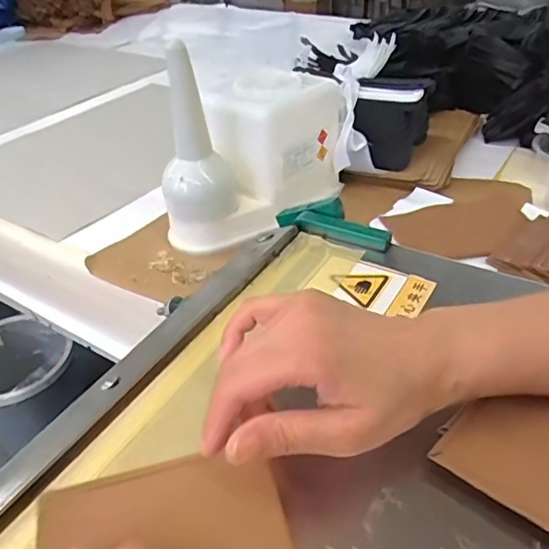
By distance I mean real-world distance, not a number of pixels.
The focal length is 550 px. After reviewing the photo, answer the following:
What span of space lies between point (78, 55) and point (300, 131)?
1.084 m

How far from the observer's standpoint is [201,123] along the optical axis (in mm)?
609

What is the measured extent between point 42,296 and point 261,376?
0.623 metres

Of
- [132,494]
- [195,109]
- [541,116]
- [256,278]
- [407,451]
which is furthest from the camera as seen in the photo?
[541,116]

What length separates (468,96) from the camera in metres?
0.905

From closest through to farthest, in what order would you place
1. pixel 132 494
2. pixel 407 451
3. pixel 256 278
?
1. pixel 132 494
2. pixel 407 451
3. pixel 256 278

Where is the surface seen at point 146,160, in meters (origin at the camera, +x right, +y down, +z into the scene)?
(-0.189, -0.168, 0.808)

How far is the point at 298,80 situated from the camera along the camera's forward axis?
2.312 ft

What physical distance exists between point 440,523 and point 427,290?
17.4 cm

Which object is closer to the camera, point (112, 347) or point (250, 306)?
point (250, 306)

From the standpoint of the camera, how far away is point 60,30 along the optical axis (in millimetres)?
1668

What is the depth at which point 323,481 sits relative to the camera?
0.284 meters

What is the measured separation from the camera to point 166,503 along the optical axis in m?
0.258

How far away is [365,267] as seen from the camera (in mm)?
417

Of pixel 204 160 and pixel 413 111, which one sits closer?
pixel 204 160

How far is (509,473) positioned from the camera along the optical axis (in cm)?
26.3

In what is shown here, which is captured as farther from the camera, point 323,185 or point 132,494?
point 323,185

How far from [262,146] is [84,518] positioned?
47.4 centimetres

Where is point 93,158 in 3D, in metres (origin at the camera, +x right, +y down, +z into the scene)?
(-0.278, -0.179, 0.842)

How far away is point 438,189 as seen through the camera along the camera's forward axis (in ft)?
2.445

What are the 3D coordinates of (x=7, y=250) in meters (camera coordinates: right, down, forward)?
(-0.373, -0.033, 0.765)

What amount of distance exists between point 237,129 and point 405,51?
342 millimetres

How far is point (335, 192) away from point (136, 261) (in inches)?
11.70
